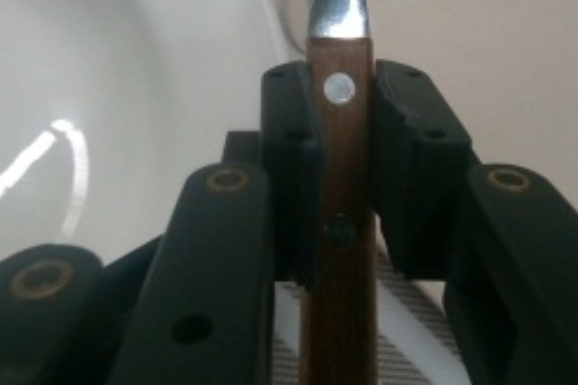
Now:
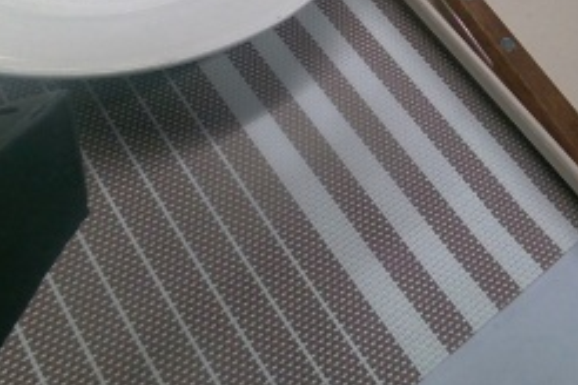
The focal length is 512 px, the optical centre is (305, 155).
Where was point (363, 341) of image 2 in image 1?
out of view
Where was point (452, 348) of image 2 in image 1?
out of view
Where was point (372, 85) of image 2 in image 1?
hidden
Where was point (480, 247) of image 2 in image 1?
out of view
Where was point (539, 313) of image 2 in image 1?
out of view
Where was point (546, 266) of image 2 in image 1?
out of view
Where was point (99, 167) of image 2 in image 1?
out of view
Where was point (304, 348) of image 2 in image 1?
out of view
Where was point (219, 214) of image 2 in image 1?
out of view
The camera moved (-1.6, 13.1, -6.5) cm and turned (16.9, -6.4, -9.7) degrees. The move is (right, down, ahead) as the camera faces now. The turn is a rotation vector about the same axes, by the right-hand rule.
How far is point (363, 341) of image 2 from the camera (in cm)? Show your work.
Match in image 1: out of view, so can't triangulate
Depth ≈ 15.3 cm
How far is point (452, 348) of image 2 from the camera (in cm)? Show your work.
Match in image 1: out of view, so can't triangulate
Depth ≈ 15.6 cm
